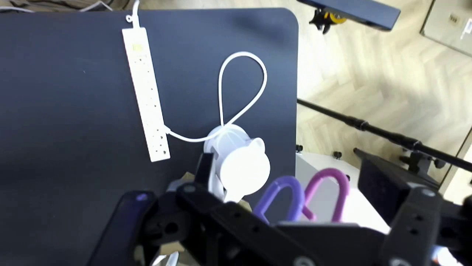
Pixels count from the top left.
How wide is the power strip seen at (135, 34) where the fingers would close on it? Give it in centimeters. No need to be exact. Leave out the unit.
5

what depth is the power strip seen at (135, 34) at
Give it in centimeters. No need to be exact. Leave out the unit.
61

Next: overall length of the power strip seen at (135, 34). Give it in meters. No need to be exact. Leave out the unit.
0.33

